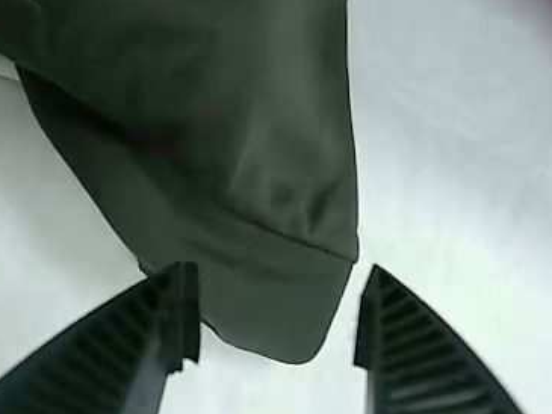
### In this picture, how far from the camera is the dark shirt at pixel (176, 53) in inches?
7.2 inches

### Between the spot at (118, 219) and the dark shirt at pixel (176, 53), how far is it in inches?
2.0 inches

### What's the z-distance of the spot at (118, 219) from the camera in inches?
7.6 inches

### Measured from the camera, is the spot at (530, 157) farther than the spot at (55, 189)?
Yes

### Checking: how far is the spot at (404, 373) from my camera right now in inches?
4.0 inches

